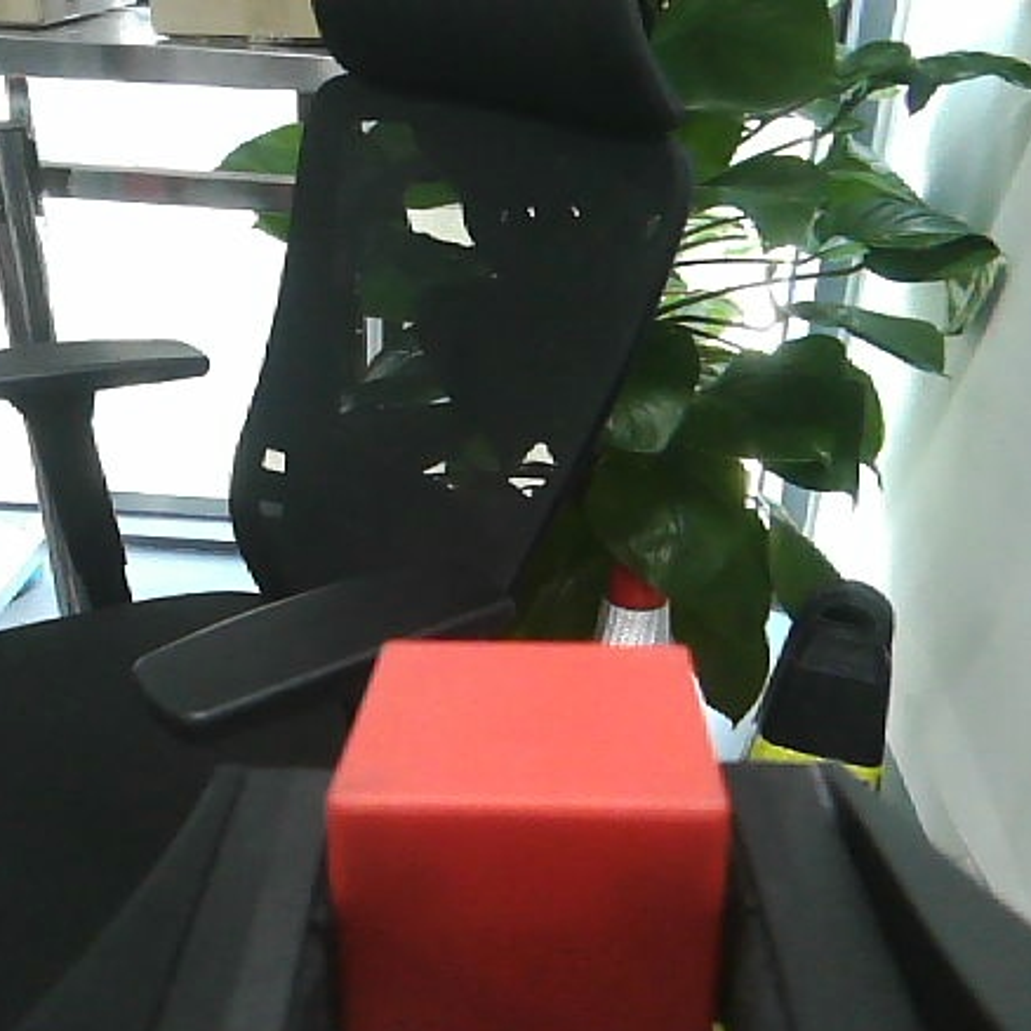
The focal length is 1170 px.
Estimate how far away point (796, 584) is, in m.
1.120
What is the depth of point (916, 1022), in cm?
7.3
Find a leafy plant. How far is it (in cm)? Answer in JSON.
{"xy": [775, 401], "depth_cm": 106.9}
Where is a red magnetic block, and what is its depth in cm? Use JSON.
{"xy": [528, 883], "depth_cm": 8.6}
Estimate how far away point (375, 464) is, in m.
1.042
